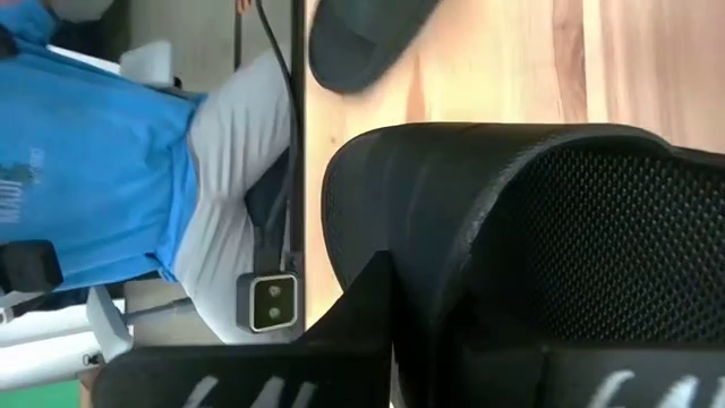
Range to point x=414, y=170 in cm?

9.9 cm

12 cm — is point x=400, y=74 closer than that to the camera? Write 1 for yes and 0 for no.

0

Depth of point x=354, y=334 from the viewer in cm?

6.0 cm

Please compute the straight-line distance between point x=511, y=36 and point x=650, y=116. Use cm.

8.2 cm

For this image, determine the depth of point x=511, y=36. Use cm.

20.5 cm

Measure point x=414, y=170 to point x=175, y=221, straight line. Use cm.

62.6 cm

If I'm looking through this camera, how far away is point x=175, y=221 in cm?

62.1 cm

